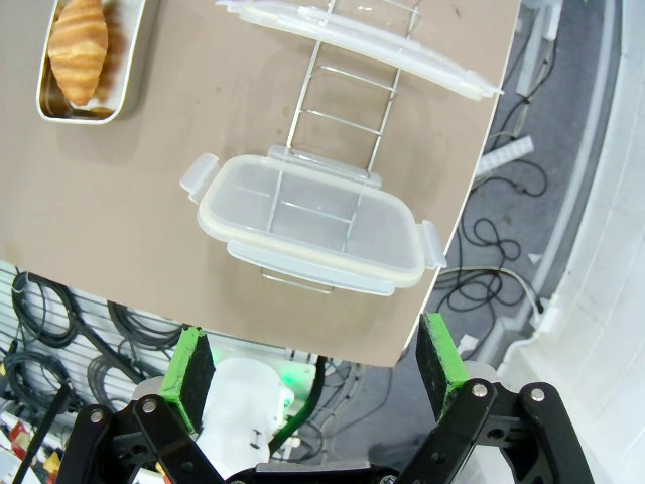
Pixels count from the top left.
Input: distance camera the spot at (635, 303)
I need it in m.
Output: Roughly 0.915 m
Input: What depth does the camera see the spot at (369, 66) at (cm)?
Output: Roughly 35.4 cm
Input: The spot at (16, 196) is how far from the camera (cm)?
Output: Roughly 39.0 cm
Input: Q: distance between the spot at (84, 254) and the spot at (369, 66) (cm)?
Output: Roughly 42.5 cm
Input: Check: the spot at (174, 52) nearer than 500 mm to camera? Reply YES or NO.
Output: YES
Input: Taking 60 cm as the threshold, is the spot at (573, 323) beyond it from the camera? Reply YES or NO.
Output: YES
